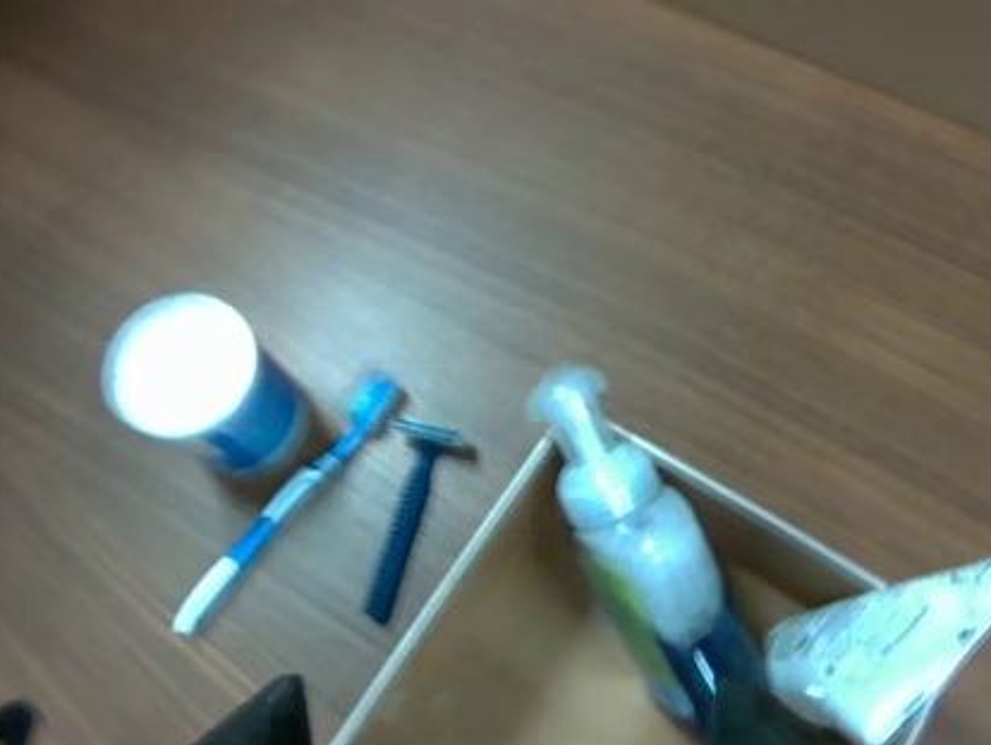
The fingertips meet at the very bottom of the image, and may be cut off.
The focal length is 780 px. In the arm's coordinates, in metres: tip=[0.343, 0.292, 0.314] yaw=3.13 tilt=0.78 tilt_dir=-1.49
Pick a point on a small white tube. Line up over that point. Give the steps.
Small white tube: pixel (865, 657)
Going straight down, the gripper lands at: (589, 712)
Error right in the picture ~ 0.093 m
Error up in the picture ~ 0.018 m
Picture right, in the arm's axes = (cos(yaw), sin(yaw)) = (cos(3.13), sin(3.13)) = (-1.000, 0.012)
Picture up, in the arm's axes = (-sin(yaw), cos(yaw)) = (-0.012, -1.000)
Move = error right * picture right + error up * picture up = 0.093 * (-1.000, 0.012) + 0.018 * (-0.012, -1.000) = (-0.093, -0.017) m
Goal = tip + move = (0.343, 0.292) + (-0.093, -0.017) = (0.250, 0.275) m
Distance to move = sqrt((-0.093)**2 + (-0.017)**2) = 0.095 m
Lined up before the move (within 0.02 m)? 0.095 >= 0.02, so no
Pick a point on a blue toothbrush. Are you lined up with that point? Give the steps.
Blue toothbrush: pixel (377, 403)
Going straight down, the gripper lands at: (589, 712)
Error right in the picture ~ -0.122 m
Error up in the picture ~ 0.171 m
Picture right, in the arm's axes = (cos(yaw), sin(yaw)) = (cos(3.13), sin(3.13)) = (-1.000, 0.012)
Picture up, in the arm's axes = (-sin(yaw), cos(yaw)) = (-0.012, -1.000)
Move = error right * picture right + error up * picture up = -0.122 * (-1.000, 0.012) + 0.171 * (-0.012, -1.000) = (0.120, -0.172) m
Goal = tip + move = (0.343, 0.292) + (0.120, -0.172) = (0.463, 0.120) m
Distance to move = sqrt(0.120**2 + (-0.172)**2) = 0.210 m
Lined up (within 0.02 m)? 0.210 >= 0.02, so no
